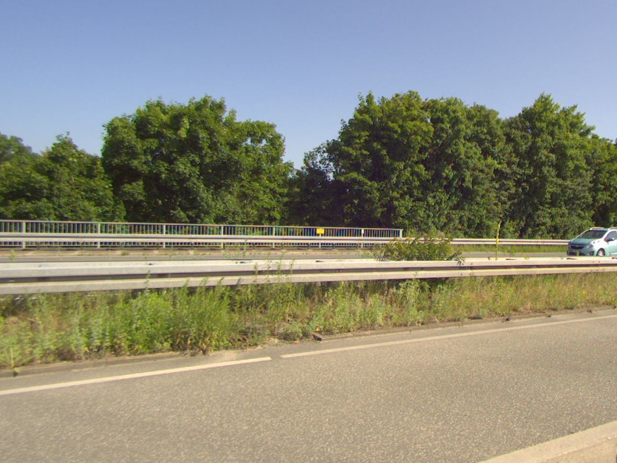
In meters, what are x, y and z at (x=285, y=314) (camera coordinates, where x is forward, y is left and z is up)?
(7.35, 0.33, -1.21)

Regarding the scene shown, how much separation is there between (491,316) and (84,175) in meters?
20.9

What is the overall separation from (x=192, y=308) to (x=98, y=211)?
18.4m

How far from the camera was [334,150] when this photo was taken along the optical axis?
92.3 feet

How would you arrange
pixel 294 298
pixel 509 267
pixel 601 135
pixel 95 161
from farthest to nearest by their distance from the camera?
pixel 601 135
pixel 95 161
pixel 509 267
pixel 294 298

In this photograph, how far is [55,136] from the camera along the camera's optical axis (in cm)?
2171

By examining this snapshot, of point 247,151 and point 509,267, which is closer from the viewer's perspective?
point 509,267

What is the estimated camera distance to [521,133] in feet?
107

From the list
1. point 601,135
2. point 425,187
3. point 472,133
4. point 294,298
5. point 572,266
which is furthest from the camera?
point 601,135

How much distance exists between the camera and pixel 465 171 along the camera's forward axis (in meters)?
29.3

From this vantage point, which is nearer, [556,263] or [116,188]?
[556,263]

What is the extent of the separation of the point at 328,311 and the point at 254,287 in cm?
114

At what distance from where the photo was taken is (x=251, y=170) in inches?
1094

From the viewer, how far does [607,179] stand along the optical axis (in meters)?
34.7

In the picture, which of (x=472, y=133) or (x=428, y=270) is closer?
(x=428, y=270)

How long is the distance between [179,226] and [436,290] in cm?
1702

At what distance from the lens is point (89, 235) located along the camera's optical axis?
1912 centimetres

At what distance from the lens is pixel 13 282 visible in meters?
6.14

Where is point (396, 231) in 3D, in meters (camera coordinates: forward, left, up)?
(29.37, -5.54, 0.02)

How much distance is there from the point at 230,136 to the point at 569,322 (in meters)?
19.5

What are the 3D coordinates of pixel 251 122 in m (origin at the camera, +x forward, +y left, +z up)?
(27.69, 3.16, 6.02)

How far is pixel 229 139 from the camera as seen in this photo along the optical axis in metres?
24.2

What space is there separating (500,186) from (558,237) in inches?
200
